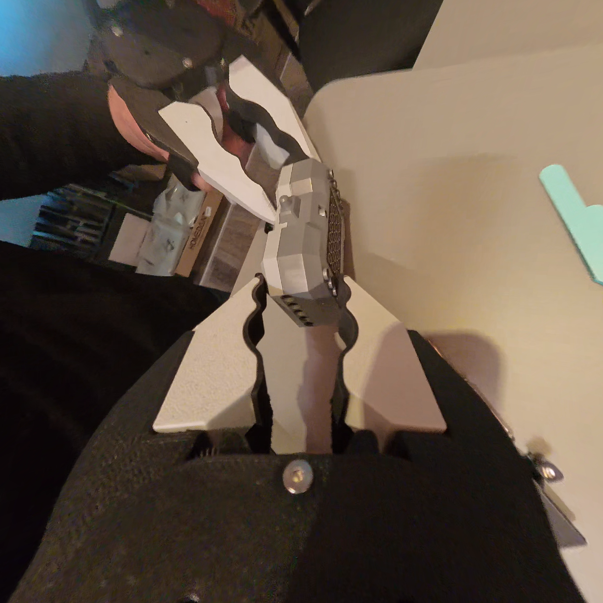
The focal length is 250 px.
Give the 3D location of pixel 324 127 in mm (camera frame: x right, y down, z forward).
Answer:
(21, -161, 234)

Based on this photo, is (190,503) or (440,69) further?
(440,69)

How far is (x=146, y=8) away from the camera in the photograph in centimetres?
16.0

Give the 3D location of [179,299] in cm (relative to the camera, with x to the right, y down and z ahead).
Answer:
(-18.9, -0.4, 39.1)

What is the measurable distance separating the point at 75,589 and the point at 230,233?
1942 millimetres

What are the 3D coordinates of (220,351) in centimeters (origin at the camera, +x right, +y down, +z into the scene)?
(-2.7, 1.6, 8.3)

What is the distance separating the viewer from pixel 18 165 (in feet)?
0.838

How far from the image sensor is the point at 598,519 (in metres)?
0.109

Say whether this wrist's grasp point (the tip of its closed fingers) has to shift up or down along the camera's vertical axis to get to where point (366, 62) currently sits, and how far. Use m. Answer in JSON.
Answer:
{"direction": "up", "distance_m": 0.693}

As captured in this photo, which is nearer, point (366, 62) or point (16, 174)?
point (16, 174)

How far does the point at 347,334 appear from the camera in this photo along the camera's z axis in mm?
103

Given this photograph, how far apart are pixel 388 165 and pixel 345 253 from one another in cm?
7.2

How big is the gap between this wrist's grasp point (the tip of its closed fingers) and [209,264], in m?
1.906

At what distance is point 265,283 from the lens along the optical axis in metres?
0.129

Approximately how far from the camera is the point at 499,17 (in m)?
0.285

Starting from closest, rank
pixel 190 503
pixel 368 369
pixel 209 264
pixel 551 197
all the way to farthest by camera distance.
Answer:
pixel 190 503
pixel 368 369
pixel 551 197
pixel 209 264

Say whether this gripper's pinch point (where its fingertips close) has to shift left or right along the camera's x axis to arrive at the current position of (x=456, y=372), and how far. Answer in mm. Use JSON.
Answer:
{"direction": "right", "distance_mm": 46}

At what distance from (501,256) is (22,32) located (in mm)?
2115

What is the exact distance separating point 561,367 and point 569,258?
5.5 centimetres

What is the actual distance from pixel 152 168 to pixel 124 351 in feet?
8.078

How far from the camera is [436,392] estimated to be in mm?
70

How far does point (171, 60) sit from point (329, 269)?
0.169 metres

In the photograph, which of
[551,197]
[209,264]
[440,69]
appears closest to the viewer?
[551,197]

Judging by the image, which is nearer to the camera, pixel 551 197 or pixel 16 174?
pixel 551 197

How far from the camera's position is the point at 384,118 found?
0.656ft

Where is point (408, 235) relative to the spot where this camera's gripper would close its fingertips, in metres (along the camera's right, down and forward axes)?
(0.073, -0.031, 0.022)

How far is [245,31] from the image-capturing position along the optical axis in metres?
1.566
